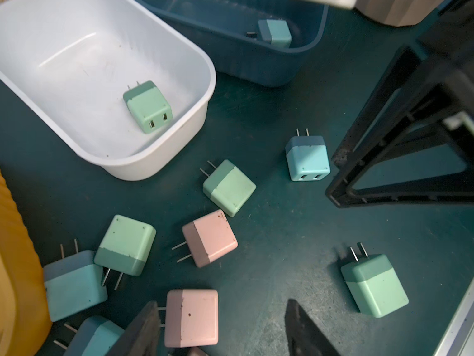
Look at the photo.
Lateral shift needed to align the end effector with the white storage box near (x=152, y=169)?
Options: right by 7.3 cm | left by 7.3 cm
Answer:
left by 7.3 cm
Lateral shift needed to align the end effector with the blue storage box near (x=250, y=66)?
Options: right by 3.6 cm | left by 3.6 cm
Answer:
right by 3.6 cm
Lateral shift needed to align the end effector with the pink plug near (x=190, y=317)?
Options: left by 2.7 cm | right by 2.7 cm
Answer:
left by 2.7 cm
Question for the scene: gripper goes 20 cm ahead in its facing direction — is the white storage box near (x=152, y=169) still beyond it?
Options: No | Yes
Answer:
No
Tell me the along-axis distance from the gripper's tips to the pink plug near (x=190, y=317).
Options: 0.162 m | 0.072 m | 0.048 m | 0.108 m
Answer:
0.048 m
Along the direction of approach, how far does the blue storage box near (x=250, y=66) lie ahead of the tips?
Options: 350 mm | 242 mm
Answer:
242 mm
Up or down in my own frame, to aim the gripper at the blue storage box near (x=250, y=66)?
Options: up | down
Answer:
up
